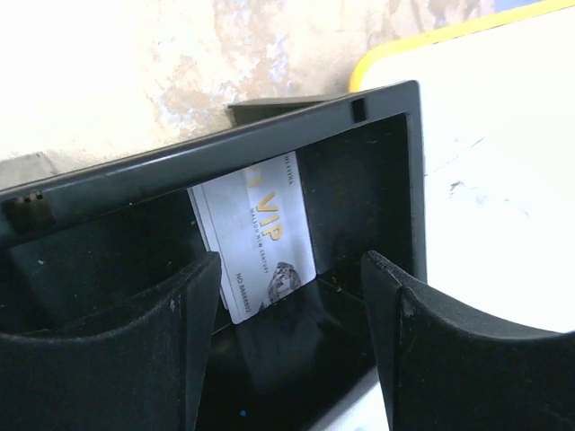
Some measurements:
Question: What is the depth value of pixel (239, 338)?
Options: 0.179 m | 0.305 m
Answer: 0.179 m

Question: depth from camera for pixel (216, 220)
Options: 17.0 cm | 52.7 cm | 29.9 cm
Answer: 17.0 cm

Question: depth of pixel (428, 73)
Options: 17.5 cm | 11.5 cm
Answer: 17.5 cm

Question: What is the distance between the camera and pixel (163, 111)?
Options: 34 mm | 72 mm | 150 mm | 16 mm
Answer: 150 mm

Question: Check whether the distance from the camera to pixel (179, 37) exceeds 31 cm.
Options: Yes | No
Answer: No

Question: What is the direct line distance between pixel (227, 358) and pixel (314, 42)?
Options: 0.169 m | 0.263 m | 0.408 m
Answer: 0.169 m

